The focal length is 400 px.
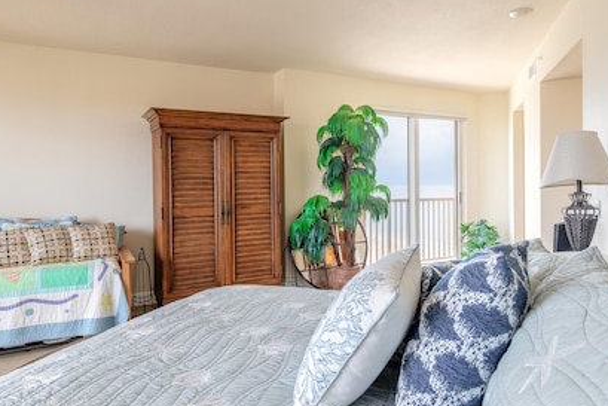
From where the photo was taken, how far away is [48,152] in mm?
3638

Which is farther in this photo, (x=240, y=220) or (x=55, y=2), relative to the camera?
(x=240, y=220)

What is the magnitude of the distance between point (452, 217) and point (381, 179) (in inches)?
47.6

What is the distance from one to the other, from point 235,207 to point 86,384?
8.94 ft

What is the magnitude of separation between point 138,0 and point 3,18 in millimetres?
1142

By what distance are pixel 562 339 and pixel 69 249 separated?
11.5 ft

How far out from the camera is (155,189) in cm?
371

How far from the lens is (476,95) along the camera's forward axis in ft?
16.9

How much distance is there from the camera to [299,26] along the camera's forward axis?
3066mm

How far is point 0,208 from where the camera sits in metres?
3.51

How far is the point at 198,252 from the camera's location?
3.65 meters

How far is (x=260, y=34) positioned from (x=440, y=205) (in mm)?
3345

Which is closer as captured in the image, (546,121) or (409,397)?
(409,397)

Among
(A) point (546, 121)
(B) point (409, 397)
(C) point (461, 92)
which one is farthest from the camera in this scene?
(C) point (461, 92)

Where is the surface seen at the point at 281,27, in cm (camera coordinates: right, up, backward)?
(-17, 141, -310)

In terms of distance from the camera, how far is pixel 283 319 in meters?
1.54

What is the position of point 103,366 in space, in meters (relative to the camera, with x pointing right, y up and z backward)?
(-0.56, -0.45, -1.16)

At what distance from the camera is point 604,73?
2100 millimetres

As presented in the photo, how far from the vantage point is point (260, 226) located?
3893 mm

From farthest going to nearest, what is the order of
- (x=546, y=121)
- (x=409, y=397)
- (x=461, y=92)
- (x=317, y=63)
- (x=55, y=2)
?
1. (x=461, y=92)
2. (x=317, y=63)
3. (x=546, y=121)
4. (x=55, y=2)
5. (x=409, y=397)

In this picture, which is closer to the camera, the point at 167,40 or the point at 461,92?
the point at 167,40

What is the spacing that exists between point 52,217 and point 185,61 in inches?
75.4

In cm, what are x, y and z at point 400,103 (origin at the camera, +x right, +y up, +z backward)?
(121, 125, -480)
